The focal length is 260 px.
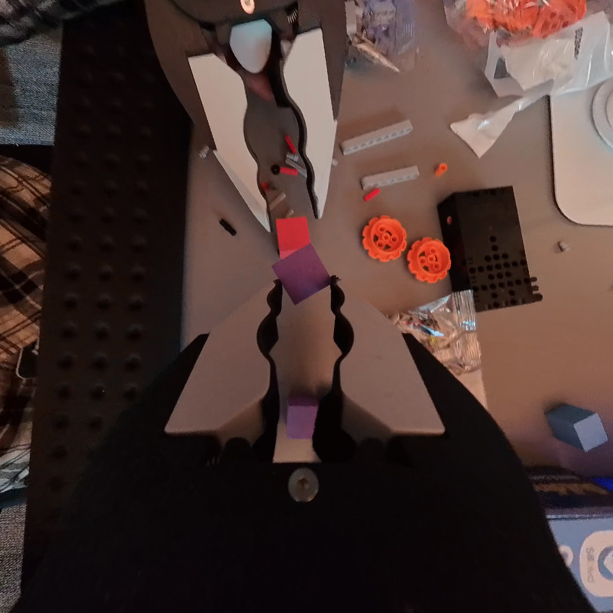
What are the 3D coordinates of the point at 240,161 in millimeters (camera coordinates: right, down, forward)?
(-41, -91, 162)

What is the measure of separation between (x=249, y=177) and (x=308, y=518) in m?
0.177

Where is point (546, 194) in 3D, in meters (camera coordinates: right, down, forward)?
(0.239, -0.111, 0.256)

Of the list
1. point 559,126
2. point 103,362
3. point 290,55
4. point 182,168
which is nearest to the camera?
point 290,55

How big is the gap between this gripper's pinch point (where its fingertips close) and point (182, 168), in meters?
0.156

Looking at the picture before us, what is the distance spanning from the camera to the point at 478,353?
0.743 ft

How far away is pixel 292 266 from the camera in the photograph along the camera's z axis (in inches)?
5.38

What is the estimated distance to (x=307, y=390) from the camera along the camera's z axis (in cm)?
22.4

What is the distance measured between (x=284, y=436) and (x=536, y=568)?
19.7 centimetres

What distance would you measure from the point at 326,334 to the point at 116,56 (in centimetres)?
27.7

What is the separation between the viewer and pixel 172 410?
2.63 inches

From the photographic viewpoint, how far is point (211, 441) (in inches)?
2.41

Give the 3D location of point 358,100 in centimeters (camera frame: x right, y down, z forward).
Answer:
(4.9, -19.4, 24.3)

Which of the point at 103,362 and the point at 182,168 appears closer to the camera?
the point at 103,362

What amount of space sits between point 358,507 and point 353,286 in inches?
7.75

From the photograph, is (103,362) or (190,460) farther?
(103,362)

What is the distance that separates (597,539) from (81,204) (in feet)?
1.450

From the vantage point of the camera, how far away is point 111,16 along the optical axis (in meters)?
0.202

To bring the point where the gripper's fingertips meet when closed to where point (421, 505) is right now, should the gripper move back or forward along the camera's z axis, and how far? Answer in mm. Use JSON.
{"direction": "back", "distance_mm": 106}

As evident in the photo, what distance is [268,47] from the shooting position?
0.481ft

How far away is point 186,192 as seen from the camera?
0.222m

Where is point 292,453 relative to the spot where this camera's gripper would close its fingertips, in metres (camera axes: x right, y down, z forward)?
(-0.012, 0.140, 0.066)

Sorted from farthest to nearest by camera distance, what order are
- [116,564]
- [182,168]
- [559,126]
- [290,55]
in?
[559,126] → [182,168] → [290,55] → [116,564]

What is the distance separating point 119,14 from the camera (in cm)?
20.3

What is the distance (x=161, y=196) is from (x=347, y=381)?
0.207 m

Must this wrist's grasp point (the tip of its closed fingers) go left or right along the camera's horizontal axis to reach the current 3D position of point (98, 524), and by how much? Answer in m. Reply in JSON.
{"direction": "left", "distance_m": 0.039}

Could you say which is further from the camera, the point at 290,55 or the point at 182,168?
the point at 182,168
